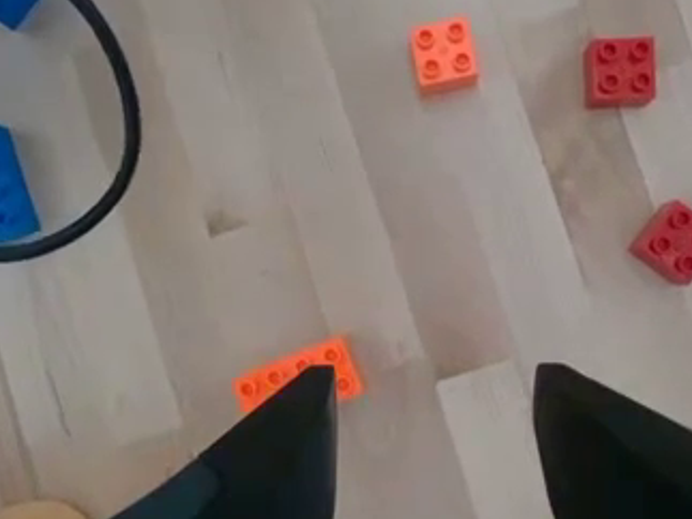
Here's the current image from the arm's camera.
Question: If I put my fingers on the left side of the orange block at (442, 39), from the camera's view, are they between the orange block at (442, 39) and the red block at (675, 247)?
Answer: No

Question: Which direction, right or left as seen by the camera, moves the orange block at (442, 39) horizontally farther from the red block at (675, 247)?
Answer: Left

